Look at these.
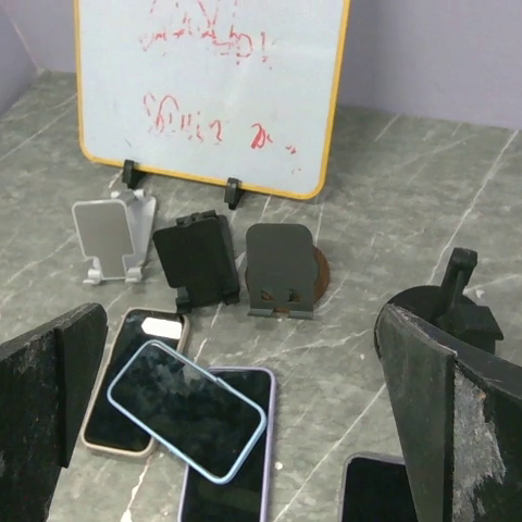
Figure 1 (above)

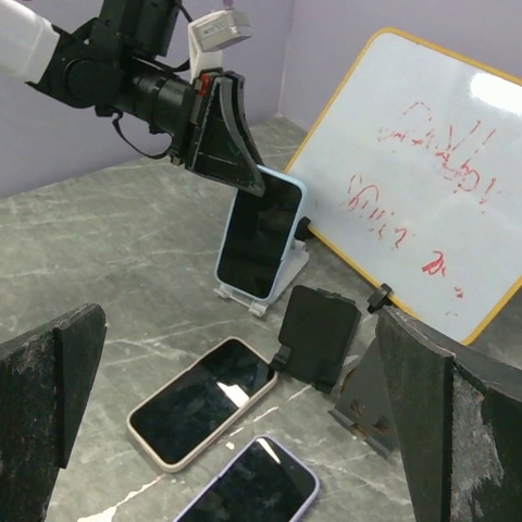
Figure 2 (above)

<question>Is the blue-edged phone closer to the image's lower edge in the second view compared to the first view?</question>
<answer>No</answer>
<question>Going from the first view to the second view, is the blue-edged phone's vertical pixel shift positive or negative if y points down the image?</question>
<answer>Negative</answer>
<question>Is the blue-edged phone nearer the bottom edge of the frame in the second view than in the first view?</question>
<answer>No</answer>
